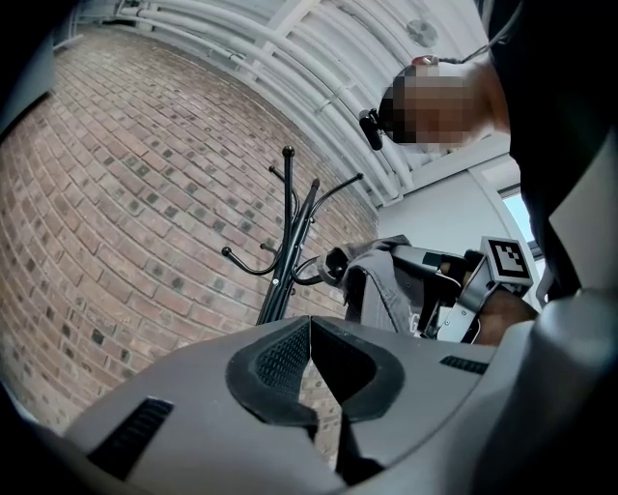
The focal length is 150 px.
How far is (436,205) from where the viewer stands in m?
1.108

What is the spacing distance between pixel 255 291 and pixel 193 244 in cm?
27.2

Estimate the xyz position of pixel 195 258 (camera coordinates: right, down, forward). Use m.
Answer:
(-0.368, 0.039, 0.403)

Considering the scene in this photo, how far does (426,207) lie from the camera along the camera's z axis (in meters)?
1.185

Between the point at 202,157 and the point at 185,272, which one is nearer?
the point at 185,272

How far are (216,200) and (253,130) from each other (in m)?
0.539

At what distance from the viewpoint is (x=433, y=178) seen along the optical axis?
1161 mm

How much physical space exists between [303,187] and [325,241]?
0.350 meters

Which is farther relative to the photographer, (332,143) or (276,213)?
(332,143)

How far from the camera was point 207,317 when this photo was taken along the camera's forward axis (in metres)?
0.380

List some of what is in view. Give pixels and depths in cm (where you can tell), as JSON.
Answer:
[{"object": "cap", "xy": [381, 290]}, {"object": "coat stand", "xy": [287, 256], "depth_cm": 30.4}]

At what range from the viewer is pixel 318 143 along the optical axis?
1.099 meters

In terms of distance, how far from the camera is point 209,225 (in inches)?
17.85

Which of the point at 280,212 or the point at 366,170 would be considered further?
the point at 366,170

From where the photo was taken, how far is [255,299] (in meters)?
0.503

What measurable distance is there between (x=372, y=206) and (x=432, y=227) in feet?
2.158

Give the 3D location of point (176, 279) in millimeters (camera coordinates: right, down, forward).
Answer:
(-405, 102, 348)

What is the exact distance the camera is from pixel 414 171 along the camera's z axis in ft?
4.342
